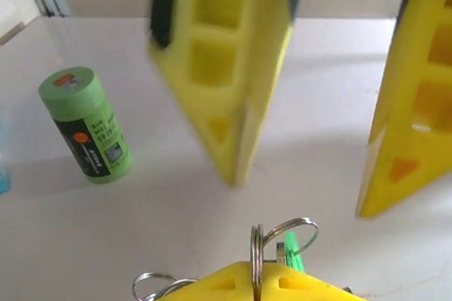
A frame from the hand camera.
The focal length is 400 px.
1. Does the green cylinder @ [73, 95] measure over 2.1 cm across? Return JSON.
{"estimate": true}
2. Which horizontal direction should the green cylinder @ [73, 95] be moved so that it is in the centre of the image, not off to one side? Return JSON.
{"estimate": "right"}
